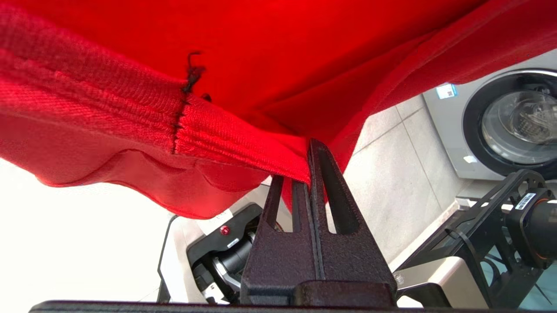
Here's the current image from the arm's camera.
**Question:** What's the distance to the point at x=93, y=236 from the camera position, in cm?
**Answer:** Roughly 100.3 cm

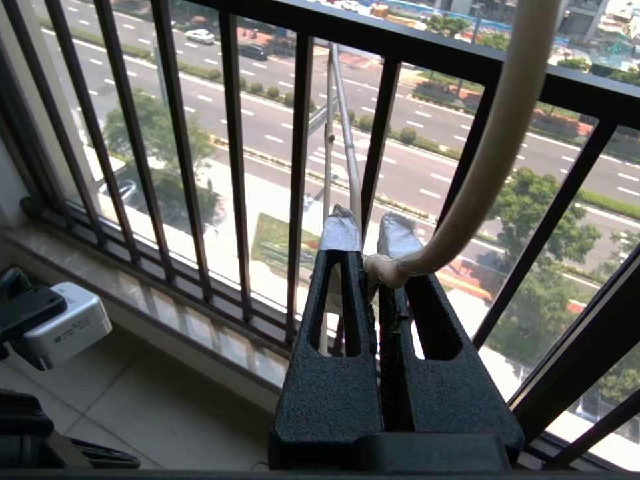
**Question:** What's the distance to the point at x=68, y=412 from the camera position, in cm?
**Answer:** Roughly 128.8 cm

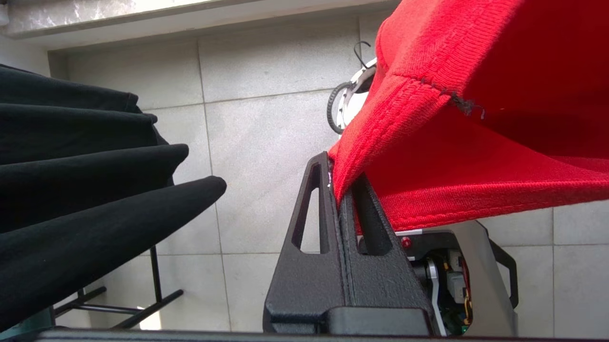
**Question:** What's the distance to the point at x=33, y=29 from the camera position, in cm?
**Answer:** Roughly 99.8 cm

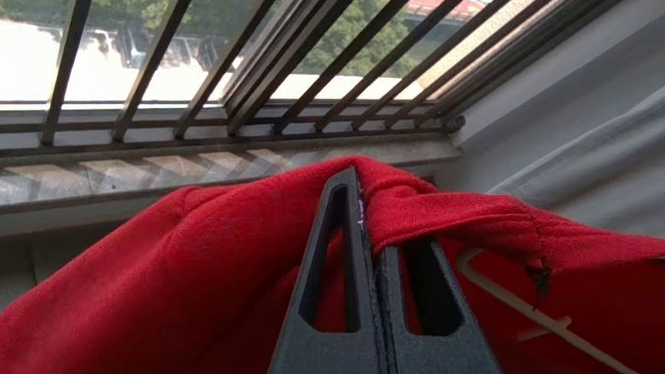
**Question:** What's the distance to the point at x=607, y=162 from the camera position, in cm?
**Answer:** Roughly 88.1 cm

